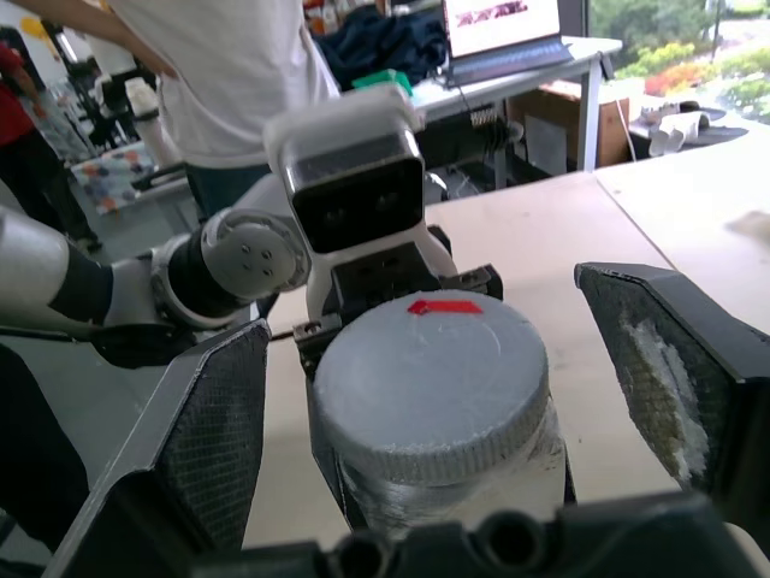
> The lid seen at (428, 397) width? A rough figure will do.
About 4 centimeters, judging by the image.
